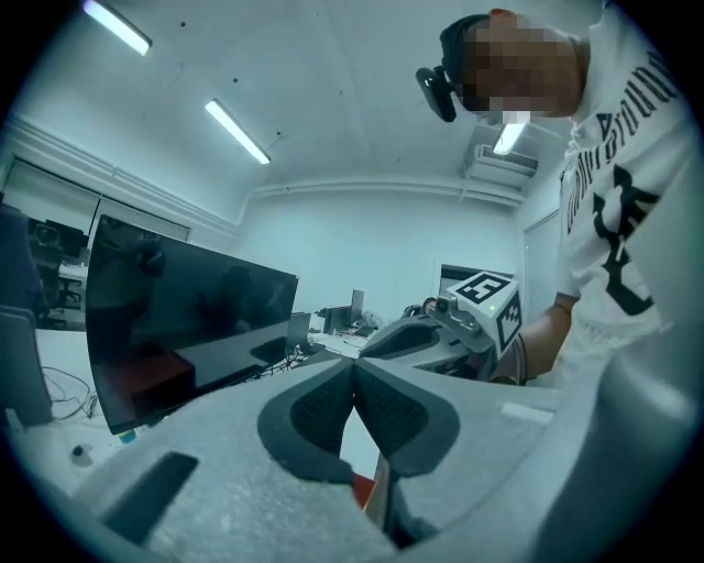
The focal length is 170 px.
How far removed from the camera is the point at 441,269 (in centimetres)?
241.1

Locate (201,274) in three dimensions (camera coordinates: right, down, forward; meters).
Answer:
(-0.321, -0.007, 0.283)

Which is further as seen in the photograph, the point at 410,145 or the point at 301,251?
the point at 301,251

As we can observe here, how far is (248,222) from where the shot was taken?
339.5 cm

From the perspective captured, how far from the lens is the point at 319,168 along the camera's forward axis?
2908mm

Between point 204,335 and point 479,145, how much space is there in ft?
9.798

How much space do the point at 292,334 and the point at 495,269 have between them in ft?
9.138

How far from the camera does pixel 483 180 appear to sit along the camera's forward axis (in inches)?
75.93

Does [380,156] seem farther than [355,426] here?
Yes

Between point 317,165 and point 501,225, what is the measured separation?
3.416 metres

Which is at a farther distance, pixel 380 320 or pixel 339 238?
pixel 339 238

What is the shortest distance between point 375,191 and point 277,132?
194.2 centimetres

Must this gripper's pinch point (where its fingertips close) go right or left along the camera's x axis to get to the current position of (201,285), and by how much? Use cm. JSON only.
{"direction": "left", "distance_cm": 33.4}

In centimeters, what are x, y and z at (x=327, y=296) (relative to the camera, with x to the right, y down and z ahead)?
(-41.8, 31.2, 270.3)

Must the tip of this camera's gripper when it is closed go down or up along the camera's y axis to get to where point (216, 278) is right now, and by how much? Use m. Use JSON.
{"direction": "up", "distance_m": 0.050}

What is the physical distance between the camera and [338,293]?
2.658 meters

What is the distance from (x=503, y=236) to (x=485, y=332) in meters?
3.020

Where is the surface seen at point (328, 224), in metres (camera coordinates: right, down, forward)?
(-0.429, -0.931, 2.846)

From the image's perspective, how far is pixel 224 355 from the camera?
37.1 centimetres

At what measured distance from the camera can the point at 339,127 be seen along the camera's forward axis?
6.432 feet

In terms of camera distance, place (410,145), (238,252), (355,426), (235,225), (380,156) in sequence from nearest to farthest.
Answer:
(355,426)
(410,145)
(380,156)
(235,225)
(238,252)

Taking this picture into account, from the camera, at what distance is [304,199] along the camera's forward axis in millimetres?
3068

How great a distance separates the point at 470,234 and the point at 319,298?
262.3cm

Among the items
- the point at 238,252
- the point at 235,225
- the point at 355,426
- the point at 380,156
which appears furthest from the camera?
the point at 238,252

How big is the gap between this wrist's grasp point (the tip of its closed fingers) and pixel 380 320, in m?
2.262

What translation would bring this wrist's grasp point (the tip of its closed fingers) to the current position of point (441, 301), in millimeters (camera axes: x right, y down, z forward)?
(107, -22, 89)

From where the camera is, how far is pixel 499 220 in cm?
209.2
